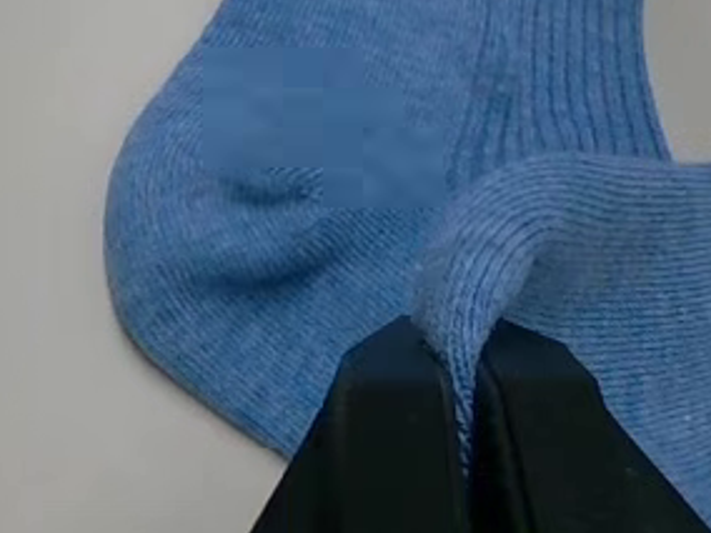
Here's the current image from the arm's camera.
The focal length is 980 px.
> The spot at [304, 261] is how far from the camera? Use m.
0.136 m
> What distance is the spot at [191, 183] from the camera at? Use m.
0.137 m
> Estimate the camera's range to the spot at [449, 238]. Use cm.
11.9 cm
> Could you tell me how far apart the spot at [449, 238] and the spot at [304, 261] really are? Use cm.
2.5 cm
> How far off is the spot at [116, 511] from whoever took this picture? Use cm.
11.8 cm
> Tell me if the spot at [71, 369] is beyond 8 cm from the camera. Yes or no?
Yes
